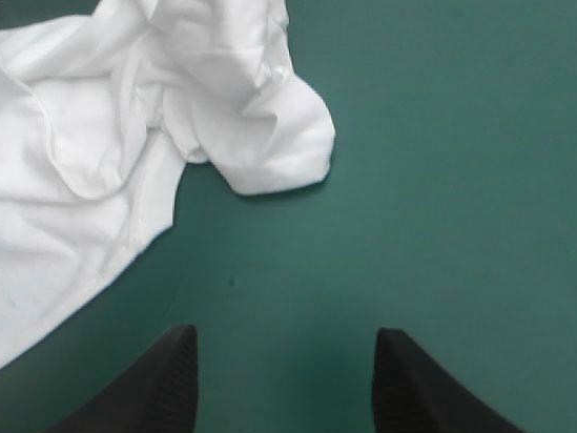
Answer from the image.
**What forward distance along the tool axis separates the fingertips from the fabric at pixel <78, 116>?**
25.5 cm

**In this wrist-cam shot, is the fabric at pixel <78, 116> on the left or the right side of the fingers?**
Left

